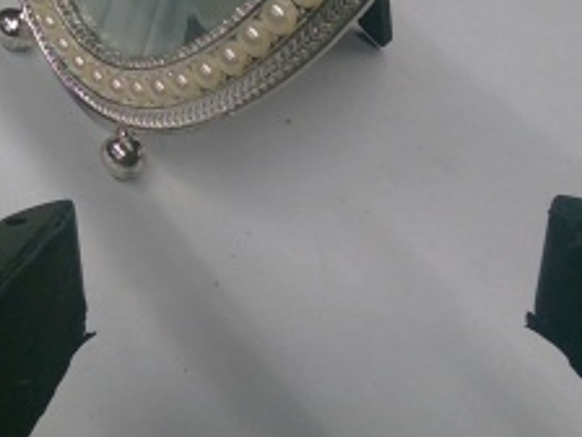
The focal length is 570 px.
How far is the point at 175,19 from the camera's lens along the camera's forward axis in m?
0.127

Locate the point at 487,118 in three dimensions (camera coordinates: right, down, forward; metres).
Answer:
(0.072, -0.037, 0.209)

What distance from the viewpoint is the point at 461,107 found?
8.21 inches

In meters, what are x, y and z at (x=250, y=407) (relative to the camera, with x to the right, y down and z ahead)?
(-0.010, 0.044, 0.135)

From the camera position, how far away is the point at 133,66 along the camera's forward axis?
13.6 cm

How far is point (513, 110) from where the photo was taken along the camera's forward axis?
215 mm

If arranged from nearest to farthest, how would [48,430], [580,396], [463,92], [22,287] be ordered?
[22,287]
[48,430]
[580,396]
[463,92]

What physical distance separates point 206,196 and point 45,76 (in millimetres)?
62

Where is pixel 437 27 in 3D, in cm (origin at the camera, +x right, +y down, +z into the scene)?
(5.9, -7.8, 22.9)

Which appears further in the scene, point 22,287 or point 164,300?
point 164,300

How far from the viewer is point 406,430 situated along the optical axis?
0.144 metres

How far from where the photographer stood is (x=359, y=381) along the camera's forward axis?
146 millimetres

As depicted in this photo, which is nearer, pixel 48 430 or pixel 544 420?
pixel 48 430

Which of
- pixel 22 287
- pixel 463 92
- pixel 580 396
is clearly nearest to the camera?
pixel 22 287

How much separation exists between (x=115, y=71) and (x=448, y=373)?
4.62 inches

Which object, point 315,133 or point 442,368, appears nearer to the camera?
point 442,368

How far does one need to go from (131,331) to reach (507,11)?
0.211 meters

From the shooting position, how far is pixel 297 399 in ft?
0.457

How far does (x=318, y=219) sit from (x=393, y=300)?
0.102ft

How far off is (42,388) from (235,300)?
0.071 meters

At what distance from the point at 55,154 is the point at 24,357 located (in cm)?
9.3

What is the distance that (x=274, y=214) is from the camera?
163 mm

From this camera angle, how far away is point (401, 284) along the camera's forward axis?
0.164 metres
